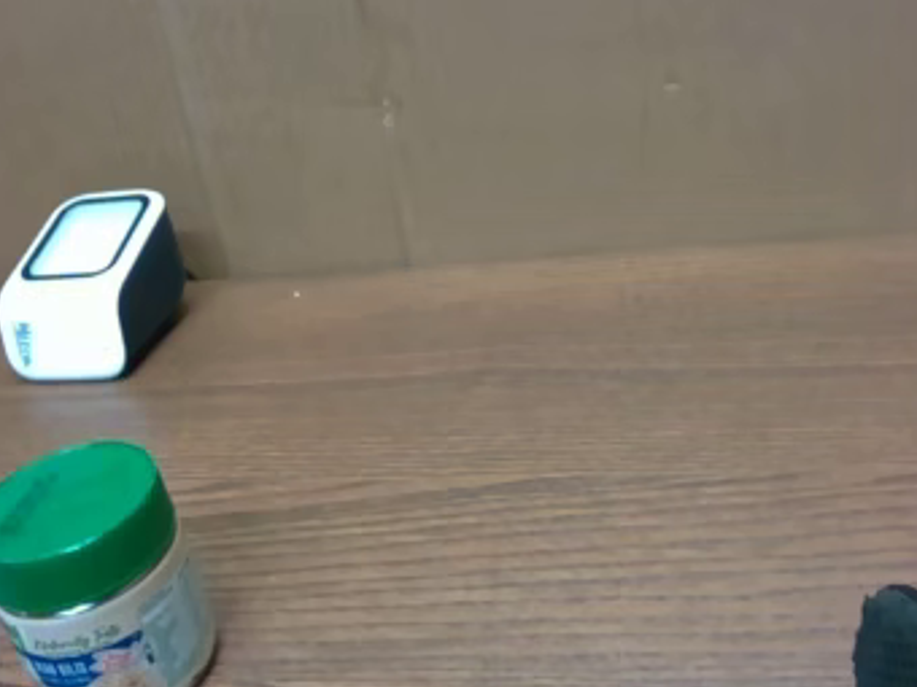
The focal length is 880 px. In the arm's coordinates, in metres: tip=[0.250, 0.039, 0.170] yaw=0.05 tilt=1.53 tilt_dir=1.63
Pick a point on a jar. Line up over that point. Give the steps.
Jar: pixel (79, 550)
Spot straight below the gripper: below the image
Error right in the image ≈ -0.133 m
Error up in the image ≈ 0.144 m
Image right, in the arm's axes = (cos(yaw), sin(yaw)) = (cos(0.05), sin(0.05)) = (0.999, 0.050)
Image up, in the arm's axes = (-sin(yaw), cos(yaw)) = (-0.050, 0.999)
Move = error right · image right + error up · image up = -0.133 · (0.999, 0.050) + 0.144 · (-0.050, 0.999) = (-0.140, 0.137) m
Goal = tip + move = (0.250, 0.039) + (-0.140, 0.137) = (0.110, 0.176) m
Length of the move = √((-0.140)² + 0.137²) = 0.196 m
Already lined up (within 0.02 m)? 0.196 ≥ 0.02, so no
